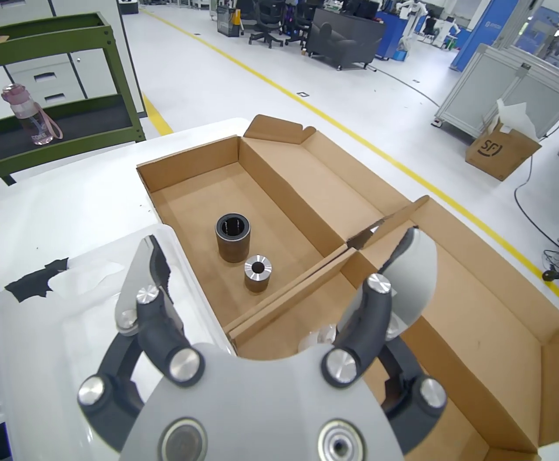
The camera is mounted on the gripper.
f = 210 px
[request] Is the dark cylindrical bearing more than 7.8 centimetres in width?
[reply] no
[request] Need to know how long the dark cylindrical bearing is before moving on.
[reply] close to 8 centimetres
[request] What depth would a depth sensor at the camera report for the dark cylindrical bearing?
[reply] It's 29 centimetres away.
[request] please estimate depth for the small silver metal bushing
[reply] Its depth is about 30 centimetres.
